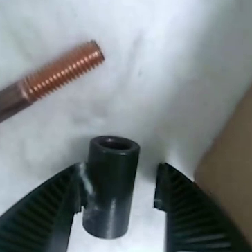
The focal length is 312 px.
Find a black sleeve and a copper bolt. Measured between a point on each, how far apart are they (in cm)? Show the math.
Black sleeve: at (112, 185), depth ~ 12.0 cm
Copper bolt: at (3, 107), depth ~ 12.1 cm
Gap in the image plane ~ 5.2 cm
Depth gap = 12.1 - 12.0 = 0.1 cm
Straight-line distance = sqrt(gap in the image plane**2 + depth gap**2) = sqrt(5.2**2 + 0.1**2) = 5.2 cm
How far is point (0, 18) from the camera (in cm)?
11.8
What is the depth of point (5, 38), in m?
0.120
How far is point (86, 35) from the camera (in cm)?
11.9
